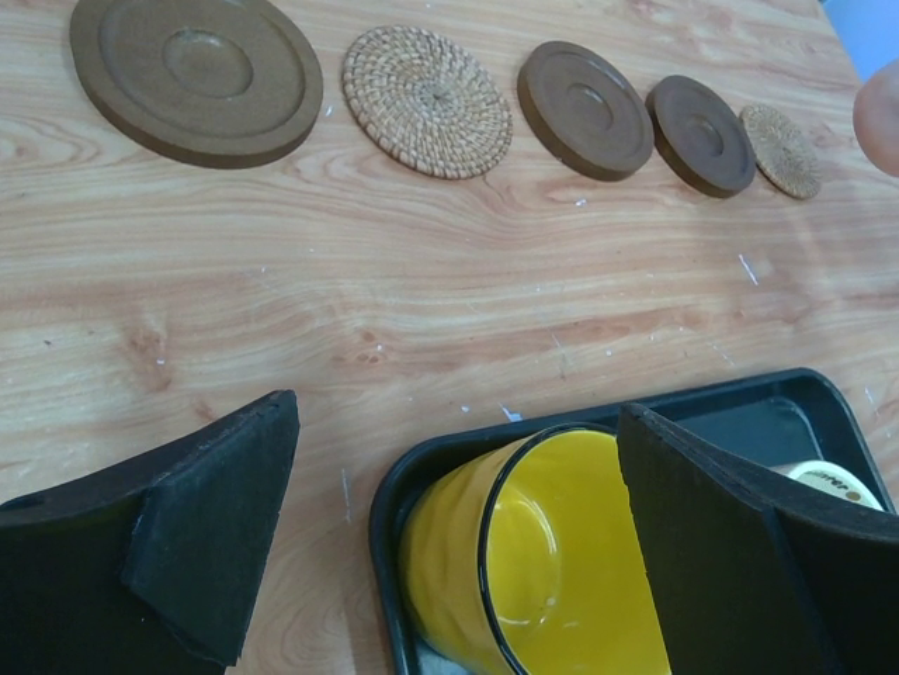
Fingertips to the yellow cup: how far, in meters? No need to be exact.

0.13m

Is the closest approach of the TCP's axis to the tan woven coaster at x=419, y=94 within 0.02m? (yes/no)

No

Fingertips to the brown coaster at x=211, y=83, what's the distance, in meters? No need to be exact.

0.21m

Distance of the tan woven coaster at x=419, y=94 from the lens, in meters? No need to be exact.

0.32m

